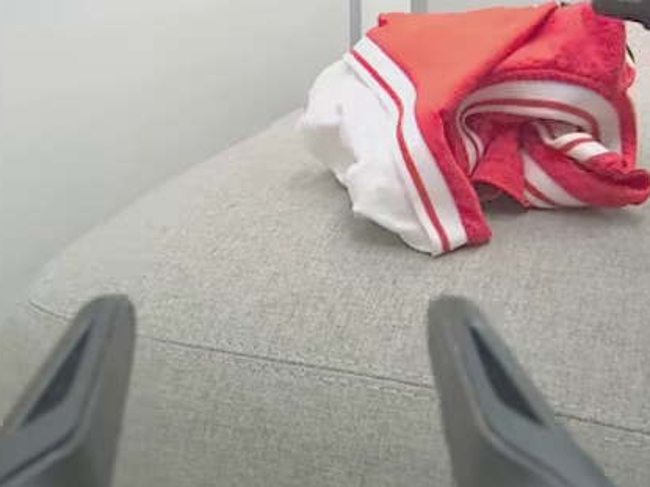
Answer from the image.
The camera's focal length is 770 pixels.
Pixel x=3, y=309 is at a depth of 73.5 centimeters.
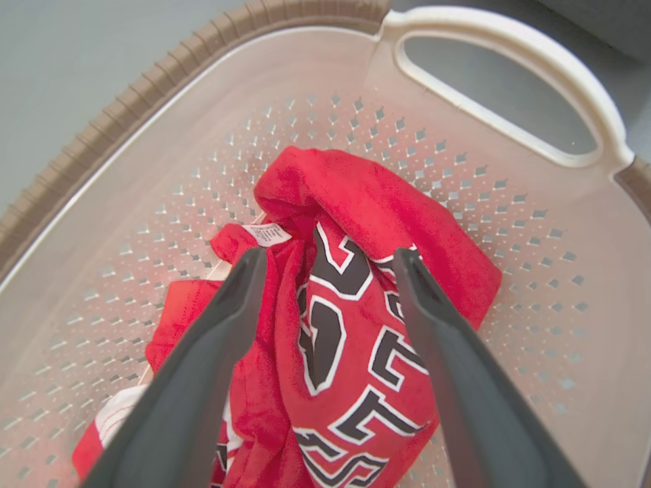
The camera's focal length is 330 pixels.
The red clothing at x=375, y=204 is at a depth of 16.7 centimeters.
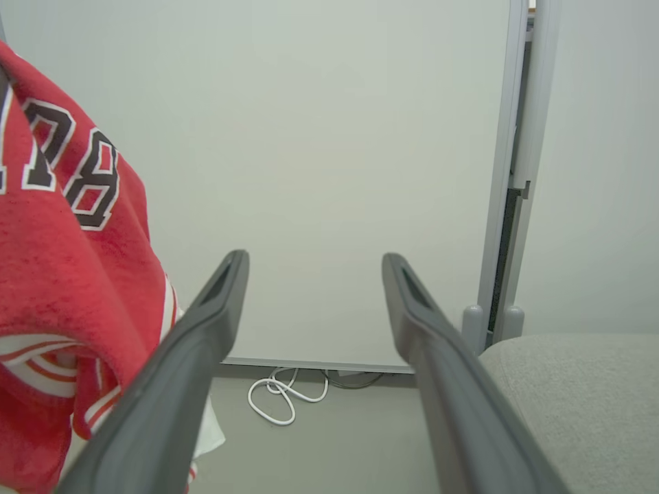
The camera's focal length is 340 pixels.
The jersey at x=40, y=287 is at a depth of 12.0 centimeters.
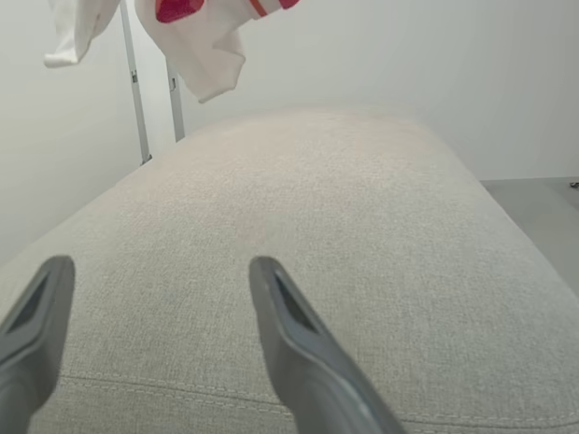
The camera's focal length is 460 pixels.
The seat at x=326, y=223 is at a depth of 44.1 centimeters.
